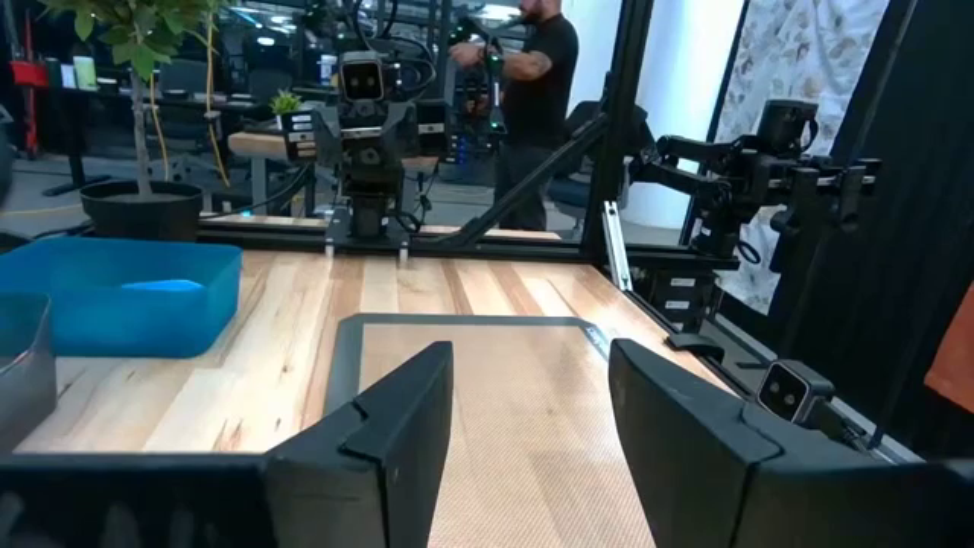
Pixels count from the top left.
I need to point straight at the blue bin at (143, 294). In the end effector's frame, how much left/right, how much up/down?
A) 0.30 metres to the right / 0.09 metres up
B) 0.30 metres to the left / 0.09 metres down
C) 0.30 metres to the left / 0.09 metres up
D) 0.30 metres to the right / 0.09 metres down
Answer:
B
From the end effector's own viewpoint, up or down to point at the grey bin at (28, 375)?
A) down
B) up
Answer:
A
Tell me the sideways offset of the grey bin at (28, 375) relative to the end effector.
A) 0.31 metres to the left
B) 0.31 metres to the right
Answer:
A
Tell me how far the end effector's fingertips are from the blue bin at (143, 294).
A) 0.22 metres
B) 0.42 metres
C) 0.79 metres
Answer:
B
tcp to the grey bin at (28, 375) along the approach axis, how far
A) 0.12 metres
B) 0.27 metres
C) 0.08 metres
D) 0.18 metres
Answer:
D
